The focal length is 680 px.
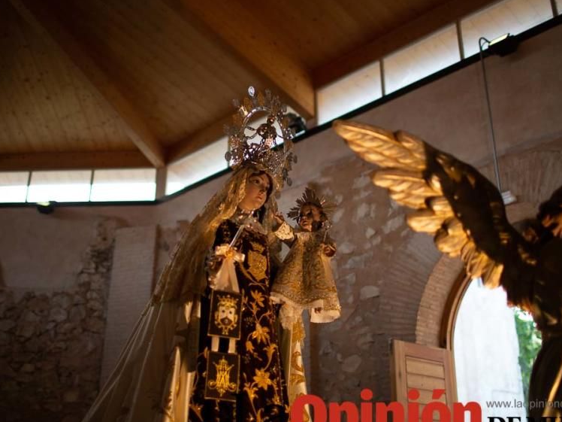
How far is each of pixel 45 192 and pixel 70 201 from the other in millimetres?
445

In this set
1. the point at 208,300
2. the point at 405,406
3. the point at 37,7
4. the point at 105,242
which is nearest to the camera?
the point at 208,300

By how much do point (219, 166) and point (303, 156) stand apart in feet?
5.49

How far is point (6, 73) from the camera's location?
8380 mm

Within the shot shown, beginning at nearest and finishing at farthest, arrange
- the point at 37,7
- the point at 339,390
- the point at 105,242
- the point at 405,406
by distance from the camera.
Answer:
the point at 405,406
the point at 339,390
the point at 37,7
the point at 105,242

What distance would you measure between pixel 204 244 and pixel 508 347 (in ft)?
27.3

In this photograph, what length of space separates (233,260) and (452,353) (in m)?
2.71

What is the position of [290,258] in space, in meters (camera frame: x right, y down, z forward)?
(0.06, 0.30, 4.33)

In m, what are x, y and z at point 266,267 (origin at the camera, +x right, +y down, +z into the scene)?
(-0.09, 0.35, 4.26)

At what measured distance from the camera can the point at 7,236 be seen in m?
8.59

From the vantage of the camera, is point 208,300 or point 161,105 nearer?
point 208,300

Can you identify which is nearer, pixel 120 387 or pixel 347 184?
pixel 120 387

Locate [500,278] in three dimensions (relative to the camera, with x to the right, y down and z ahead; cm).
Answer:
(81, 25, 257)

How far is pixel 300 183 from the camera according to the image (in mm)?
7318

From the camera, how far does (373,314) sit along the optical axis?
610 cm

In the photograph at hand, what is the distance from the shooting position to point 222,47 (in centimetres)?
711

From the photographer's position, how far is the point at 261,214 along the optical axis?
4492mm

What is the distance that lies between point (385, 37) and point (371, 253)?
2531 mm

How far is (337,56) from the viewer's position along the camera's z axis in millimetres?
7802

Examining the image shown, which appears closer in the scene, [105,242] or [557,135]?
[557,135]

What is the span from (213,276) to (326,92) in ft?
14.6

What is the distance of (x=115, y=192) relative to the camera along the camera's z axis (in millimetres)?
9270

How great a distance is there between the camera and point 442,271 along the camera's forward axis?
5.82m
